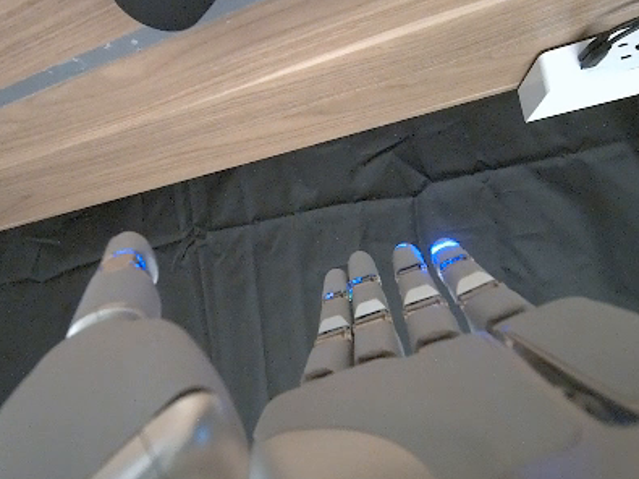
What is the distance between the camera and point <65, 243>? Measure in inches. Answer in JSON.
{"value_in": 27.6}
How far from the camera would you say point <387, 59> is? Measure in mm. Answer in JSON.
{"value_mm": 394}
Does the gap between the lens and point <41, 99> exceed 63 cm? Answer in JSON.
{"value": false}
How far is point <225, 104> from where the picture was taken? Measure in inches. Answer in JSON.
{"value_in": 16.1}
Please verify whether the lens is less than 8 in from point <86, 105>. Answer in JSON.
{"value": false}
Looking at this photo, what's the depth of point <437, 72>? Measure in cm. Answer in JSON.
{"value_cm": 43.5}
